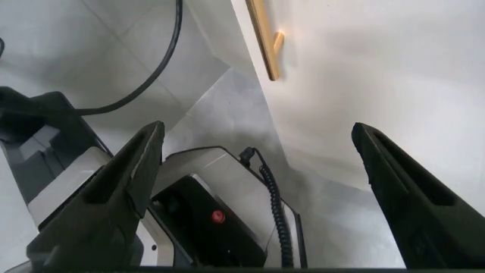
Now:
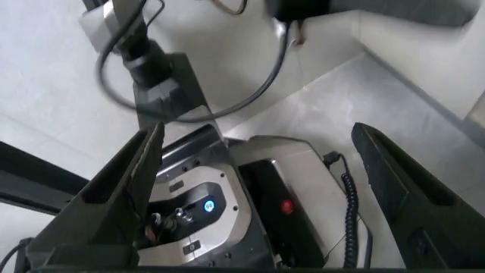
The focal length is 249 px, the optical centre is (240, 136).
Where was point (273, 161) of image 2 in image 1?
[193, 175]
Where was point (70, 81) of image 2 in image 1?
out of view
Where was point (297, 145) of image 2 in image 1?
[212, 153]
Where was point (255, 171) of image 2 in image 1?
[179, 190]
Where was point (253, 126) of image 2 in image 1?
[170, 142]
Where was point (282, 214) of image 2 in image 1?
[215, 225]
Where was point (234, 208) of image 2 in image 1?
[153, 248]
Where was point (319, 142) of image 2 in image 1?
[236, 140]
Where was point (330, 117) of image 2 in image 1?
[240, 113]
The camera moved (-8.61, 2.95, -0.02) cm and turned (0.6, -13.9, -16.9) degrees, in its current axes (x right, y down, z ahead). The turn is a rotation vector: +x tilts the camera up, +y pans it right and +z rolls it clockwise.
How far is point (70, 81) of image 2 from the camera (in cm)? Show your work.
Match in image 1: out of view, so can't triangulate
Depth ≈ 58.2 cm
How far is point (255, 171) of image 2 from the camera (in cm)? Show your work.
Match in image 1: (179, 190)
Lens distortion: small
With the camera's turn undone = (179, 190) rotated by (-0.6, 13.9, 16.9) degrees = (227, 180)
Disparity in x = 227 − 255 = -28 px
Pixels from centre = 227 − 240 = -13 px
Depth = (focal length × move right − pixels from centre × move ahead) ÷ disparity = (249 × (-8.61) − (-13) × (-0.02)) ÷ (-28) = (-2143.89 − 0.26) ÷ (-28) = -2144.15 ÷ (-28) = 76.6 cm
